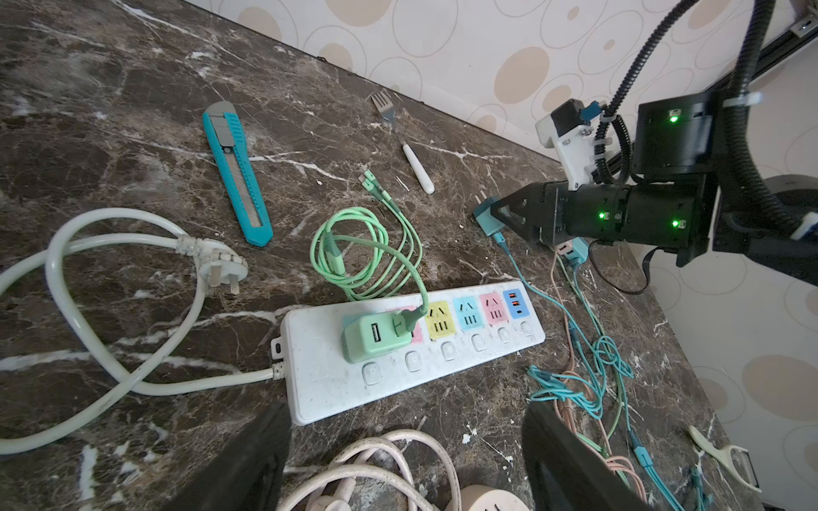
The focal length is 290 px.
(1) Would a small leftward step of the gripper, as seen by the wrist camera, shrink its side-to-side gap to the power strip?
Solution: no
(2) To close up the packing gap between the gripper and the power strip, which direction should the power strip be pushed, as seen from the camera, left or right?
Solution: left
